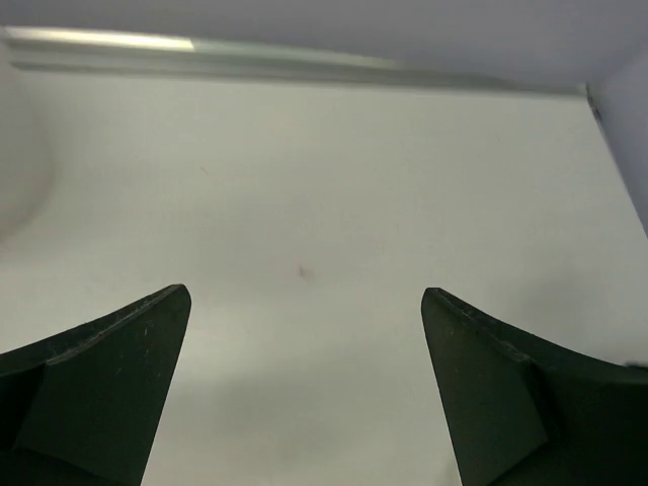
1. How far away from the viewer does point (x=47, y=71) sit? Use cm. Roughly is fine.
Approx. 39 centimetres.
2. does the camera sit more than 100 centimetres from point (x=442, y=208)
No.
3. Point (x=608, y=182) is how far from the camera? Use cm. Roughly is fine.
Approx. 62 centimetres.
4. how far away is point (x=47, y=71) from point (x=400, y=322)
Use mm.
Approx. 450 millimetres.
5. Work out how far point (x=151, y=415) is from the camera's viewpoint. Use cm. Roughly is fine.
Approx. 12 centimetres.
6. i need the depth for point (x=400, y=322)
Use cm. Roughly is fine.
Approx. 44 centimetres.
